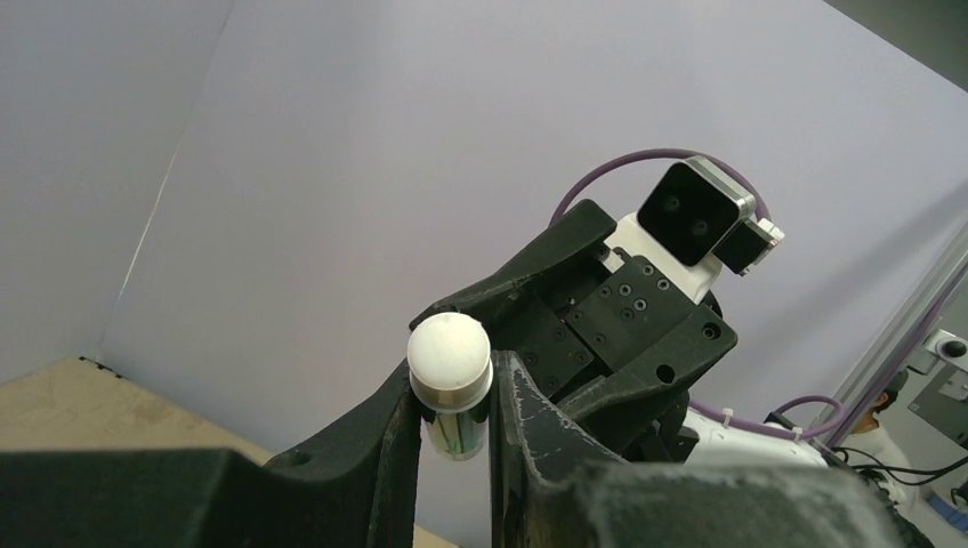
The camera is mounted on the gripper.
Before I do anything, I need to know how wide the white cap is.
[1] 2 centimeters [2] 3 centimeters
[1]
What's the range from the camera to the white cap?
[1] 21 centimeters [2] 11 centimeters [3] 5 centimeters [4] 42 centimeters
[2]
